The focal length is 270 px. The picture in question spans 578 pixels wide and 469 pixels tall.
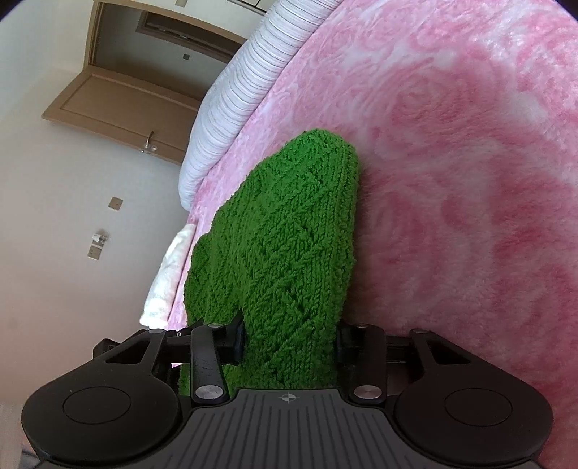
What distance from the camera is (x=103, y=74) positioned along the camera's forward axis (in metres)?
1.535

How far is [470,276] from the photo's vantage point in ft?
0.326

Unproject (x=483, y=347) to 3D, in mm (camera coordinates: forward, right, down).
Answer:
(85, 80, 40)

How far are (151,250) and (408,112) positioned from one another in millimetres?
1776

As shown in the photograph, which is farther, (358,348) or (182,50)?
(182,50)

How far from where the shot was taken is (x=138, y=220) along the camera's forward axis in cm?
162.1

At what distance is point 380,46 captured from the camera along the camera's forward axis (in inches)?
8.62

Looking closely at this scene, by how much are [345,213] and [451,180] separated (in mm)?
60

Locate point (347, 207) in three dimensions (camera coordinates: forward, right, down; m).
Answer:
(0.137, 0.030, -0.023)

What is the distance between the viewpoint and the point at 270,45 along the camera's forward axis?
498mm

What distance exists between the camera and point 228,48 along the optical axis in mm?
2326

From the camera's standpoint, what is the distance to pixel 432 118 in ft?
0.445

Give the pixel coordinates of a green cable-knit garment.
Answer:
[289, 231]

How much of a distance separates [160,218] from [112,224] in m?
0.351

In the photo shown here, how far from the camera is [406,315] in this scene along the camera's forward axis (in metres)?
0.124

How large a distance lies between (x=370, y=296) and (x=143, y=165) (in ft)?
6.672

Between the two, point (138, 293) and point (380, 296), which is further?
point (138, 293)

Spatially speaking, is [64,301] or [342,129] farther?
[64,301]
